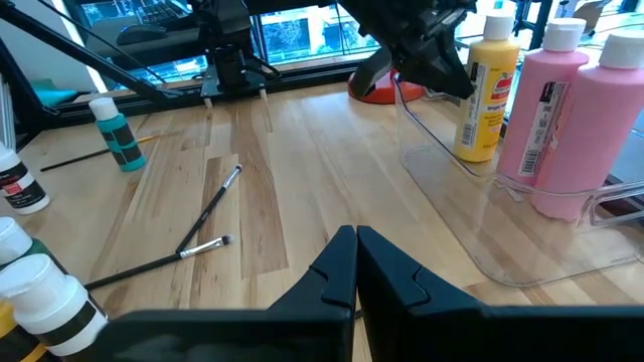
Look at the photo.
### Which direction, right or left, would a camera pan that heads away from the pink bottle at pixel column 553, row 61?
left

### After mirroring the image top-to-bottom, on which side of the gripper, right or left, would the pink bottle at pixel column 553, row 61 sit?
right

